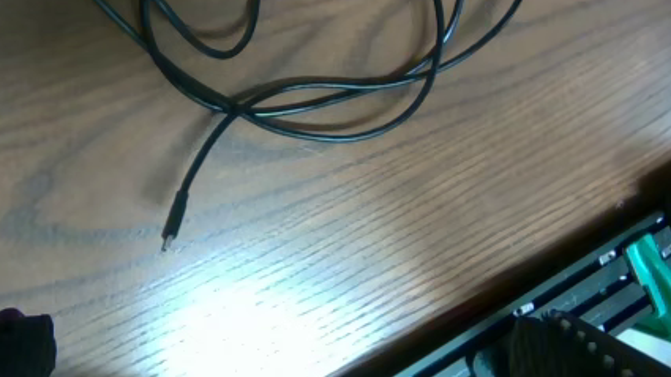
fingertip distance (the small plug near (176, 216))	8.0 inches
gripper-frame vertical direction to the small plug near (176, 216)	down
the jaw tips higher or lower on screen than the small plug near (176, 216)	lower
